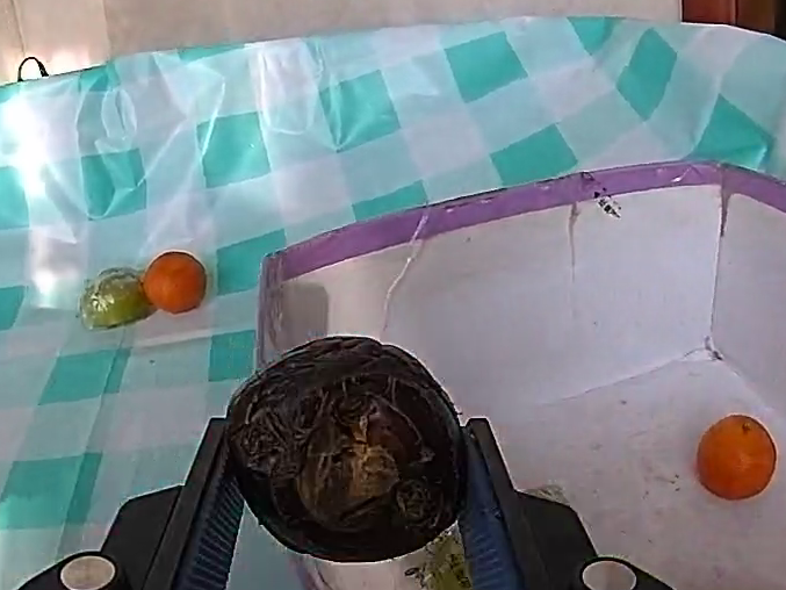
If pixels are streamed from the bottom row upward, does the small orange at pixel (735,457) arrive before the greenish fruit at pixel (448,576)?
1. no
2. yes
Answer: 1
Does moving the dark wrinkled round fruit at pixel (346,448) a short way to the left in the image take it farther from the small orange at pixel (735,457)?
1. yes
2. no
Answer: 1
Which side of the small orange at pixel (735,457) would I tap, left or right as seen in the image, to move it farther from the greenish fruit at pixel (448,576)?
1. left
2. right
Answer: 1
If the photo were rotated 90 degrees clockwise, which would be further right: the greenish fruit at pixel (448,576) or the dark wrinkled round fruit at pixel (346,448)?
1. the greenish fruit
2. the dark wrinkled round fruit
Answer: 2
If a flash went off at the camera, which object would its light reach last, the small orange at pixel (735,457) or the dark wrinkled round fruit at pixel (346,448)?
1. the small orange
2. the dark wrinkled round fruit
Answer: 1
